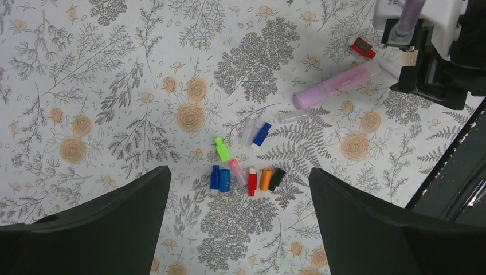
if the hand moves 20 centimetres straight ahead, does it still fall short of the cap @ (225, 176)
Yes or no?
No.
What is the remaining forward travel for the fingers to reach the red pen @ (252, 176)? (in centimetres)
10.2 centimetres.
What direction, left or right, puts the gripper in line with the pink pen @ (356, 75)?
Right.
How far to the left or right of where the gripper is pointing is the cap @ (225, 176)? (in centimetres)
Left: 2.4 centimetres.
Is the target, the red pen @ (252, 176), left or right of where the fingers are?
Right.
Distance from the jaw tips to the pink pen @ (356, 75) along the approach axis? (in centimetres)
19.2 centimetres.
